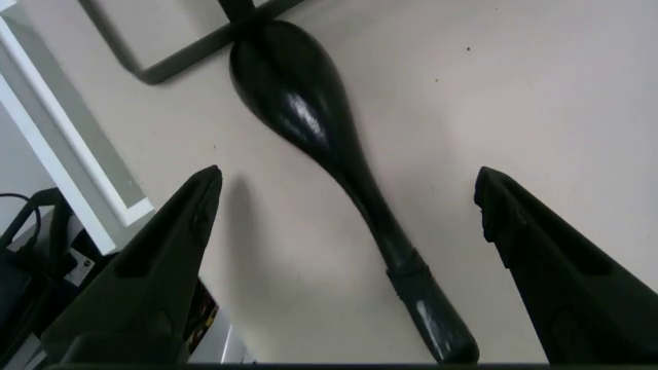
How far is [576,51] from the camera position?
0.397ft

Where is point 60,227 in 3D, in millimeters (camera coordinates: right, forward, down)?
(-513, 645, 81)

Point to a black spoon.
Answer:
(308, 123)

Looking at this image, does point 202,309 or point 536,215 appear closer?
point 536,215

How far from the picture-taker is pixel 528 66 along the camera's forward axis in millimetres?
120

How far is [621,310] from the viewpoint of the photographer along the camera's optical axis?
0.211 ft

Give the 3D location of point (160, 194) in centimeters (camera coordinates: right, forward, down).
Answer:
(-6.9, 14.0, 0.4)

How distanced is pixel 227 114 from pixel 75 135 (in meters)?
0.385

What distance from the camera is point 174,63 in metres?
0.130

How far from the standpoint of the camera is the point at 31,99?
39.2 centimetres

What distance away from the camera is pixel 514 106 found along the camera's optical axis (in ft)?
0.394

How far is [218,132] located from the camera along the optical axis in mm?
135

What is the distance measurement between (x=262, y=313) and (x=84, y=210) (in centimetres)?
33.6

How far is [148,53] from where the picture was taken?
0.445ft

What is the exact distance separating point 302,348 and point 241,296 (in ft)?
0.112

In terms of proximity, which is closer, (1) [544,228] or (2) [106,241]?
(1) [544,228]
